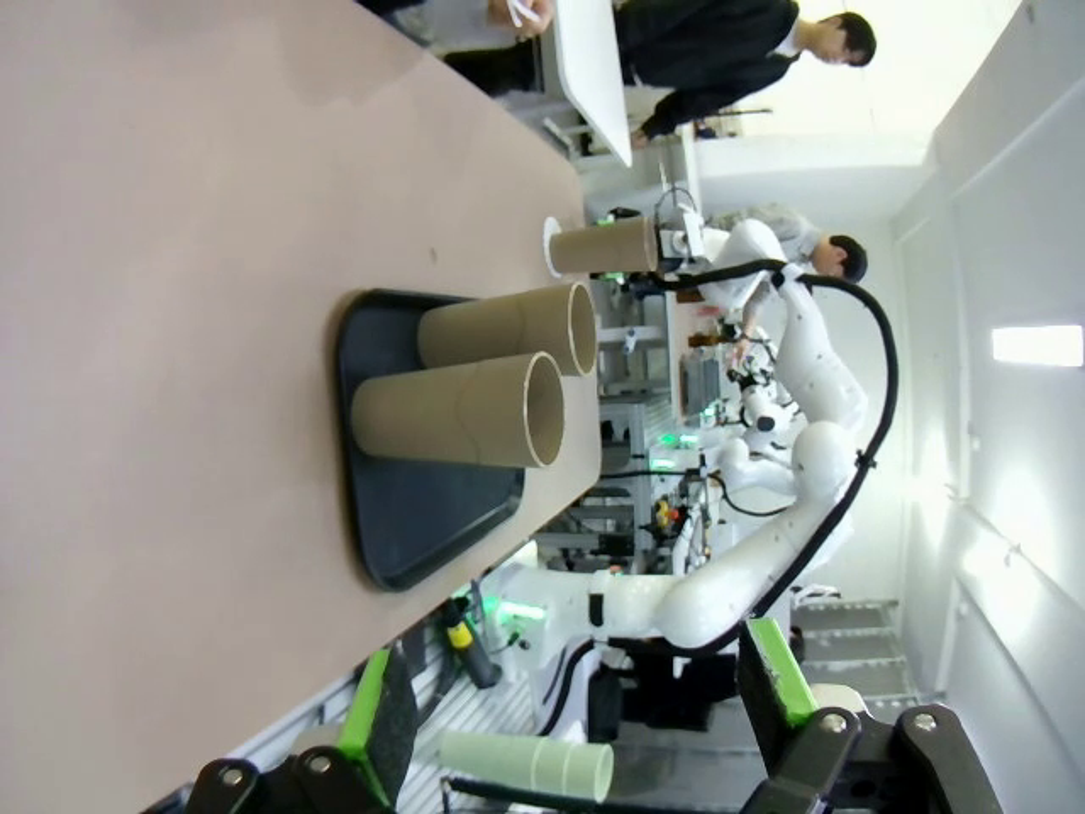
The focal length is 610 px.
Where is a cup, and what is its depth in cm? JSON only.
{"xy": [551, 321], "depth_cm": 51.6}
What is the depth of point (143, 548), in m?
0.30
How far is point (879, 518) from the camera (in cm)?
463.9
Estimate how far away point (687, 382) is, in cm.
247.8
